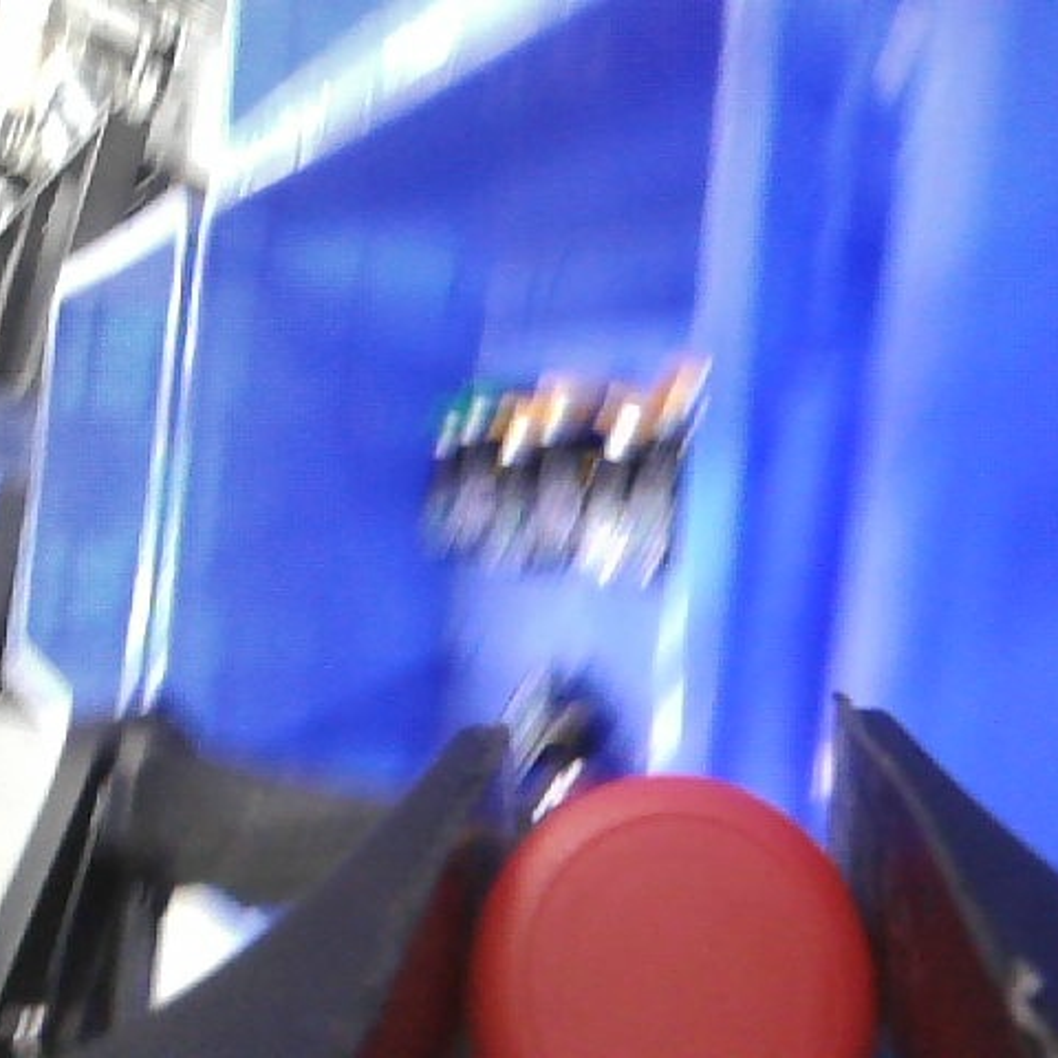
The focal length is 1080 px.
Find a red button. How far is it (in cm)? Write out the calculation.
Location: (666, 920)
Edges: (483, 916), (858, 916)
Size in pixels = 858 − 483 = 375 px
Actual size ≈ 3.3 cm
Distance from the camera = focal length × actual size / size in pixels = 1080 × 3.3 / 375 = 9.5 cm
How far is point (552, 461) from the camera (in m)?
0.53
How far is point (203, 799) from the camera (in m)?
0.23
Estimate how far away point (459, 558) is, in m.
0.60
